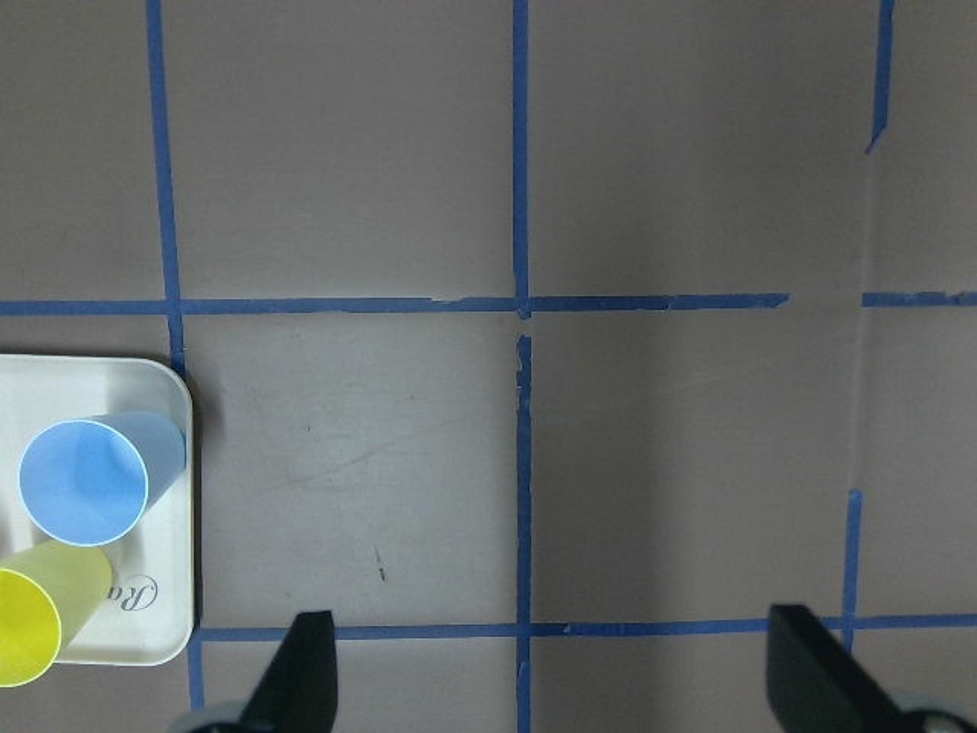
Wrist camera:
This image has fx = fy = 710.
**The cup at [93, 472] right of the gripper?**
nope

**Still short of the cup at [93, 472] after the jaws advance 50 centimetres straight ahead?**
nope

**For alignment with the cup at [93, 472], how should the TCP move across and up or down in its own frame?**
left: 28.2 centimetres, then down: 4.7 centimetres

